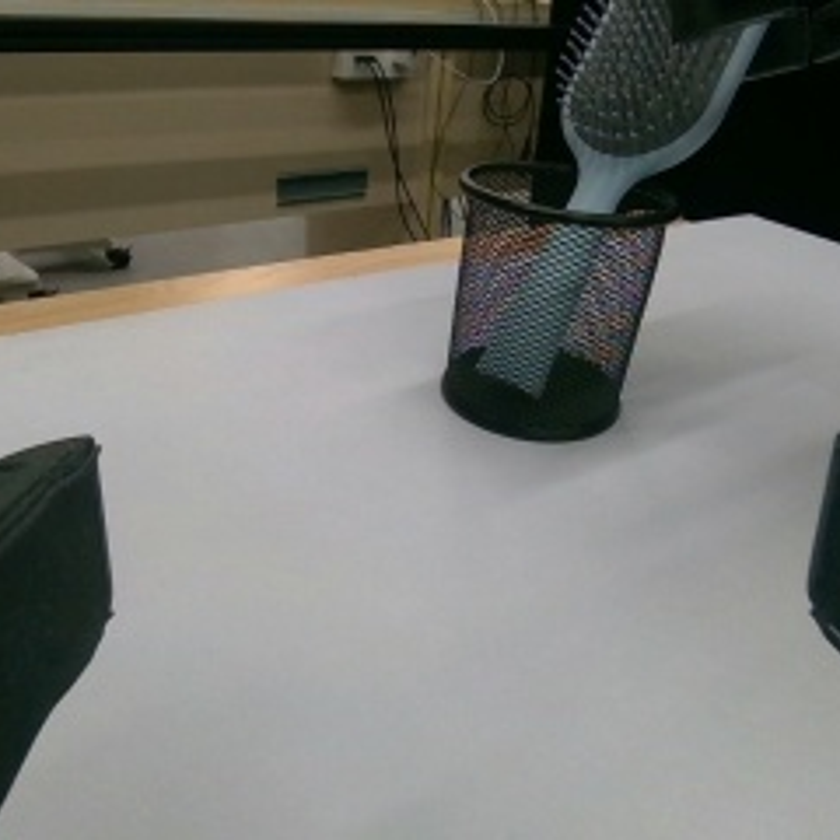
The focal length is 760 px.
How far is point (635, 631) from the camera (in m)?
0.232
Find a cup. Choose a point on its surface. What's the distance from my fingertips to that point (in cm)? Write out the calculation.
Where the fingertips would meet: pixel (440, 470), depth ≈ 11.4 cm
Cup: pixel (558, 271), depth ≈ 29.0 cm
Forward = object depth - fingertip depth = 29.0 - 11.4 = 17.6 cm
Right of the fingertips ≈ 6.0 cm
Down from the fingertips ≈ -6.4 cm
Total distance = √(forward² + right² + down²) = √(17.6² + 6.0² + (-6.4)²) = 19.7 cm
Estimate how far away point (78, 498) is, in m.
0.083
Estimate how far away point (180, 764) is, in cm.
18.6
